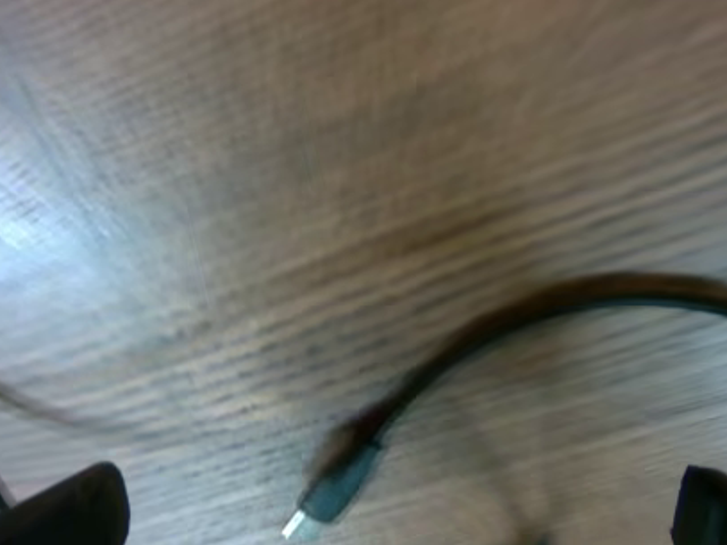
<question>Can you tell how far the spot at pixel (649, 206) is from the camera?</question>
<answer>10.7 cm.</answer>
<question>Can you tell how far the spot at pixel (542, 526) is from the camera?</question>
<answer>13.2 cm.</answer>
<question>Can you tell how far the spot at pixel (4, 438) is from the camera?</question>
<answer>13.6 cm.</answer>
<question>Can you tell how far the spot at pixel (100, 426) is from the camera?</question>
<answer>13.3 cm.</answer>
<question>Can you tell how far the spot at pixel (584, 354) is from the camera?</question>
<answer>11.7 cm.</answer>
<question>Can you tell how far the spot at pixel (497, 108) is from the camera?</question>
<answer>10.4 cm.</answer>
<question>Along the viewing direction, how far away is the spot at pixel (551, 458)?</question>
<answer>12.6 cm.</answer>
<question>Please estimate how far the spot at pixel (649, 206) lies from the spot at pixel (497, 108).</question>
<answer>3.5 cm.</answer>
